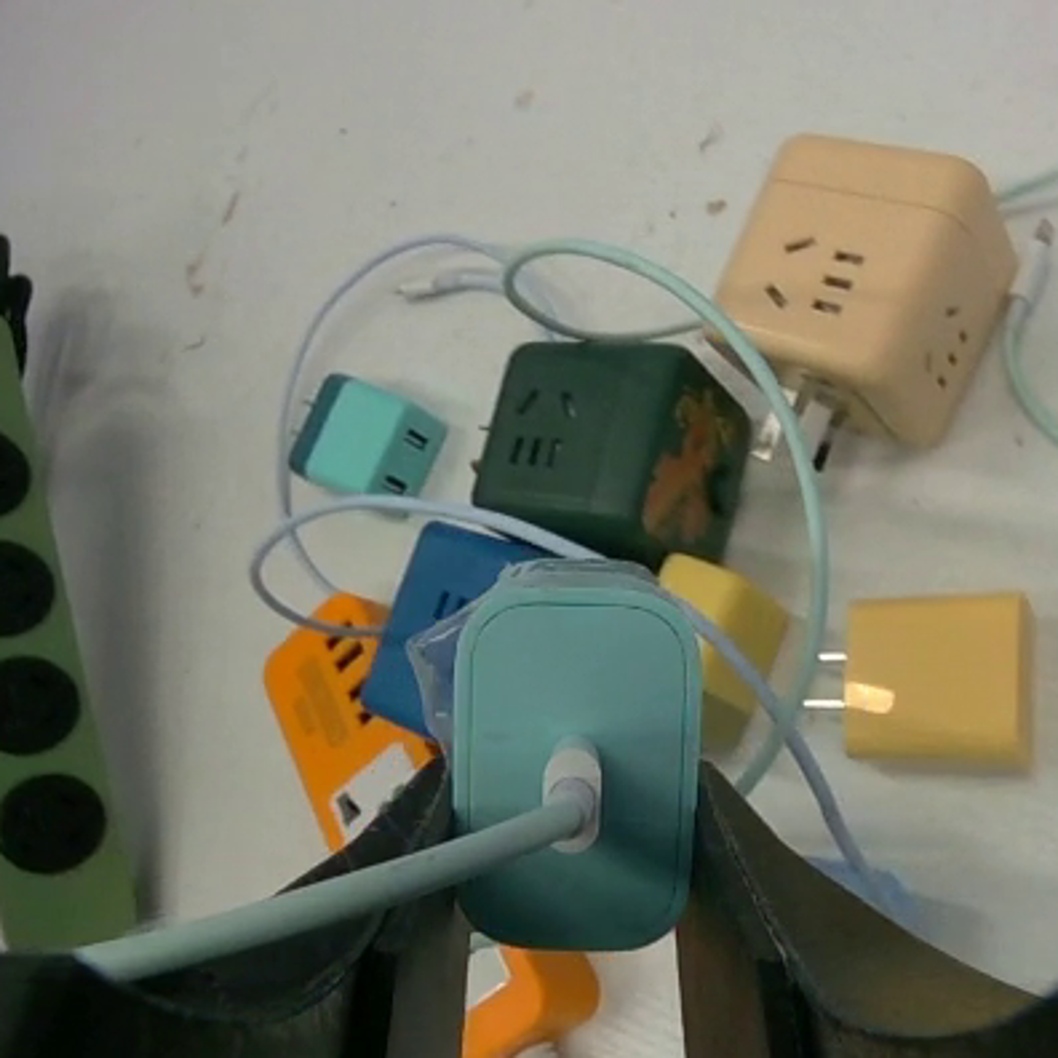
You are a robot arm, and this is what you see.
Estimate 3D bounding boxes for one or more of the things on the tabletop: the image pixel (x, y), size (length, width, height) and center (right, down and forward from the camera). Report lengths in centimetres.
- beige cube power adapter: [872, 279], [6.0, 5.6, 5.9], [9.0, -5.6, 28.2] cm

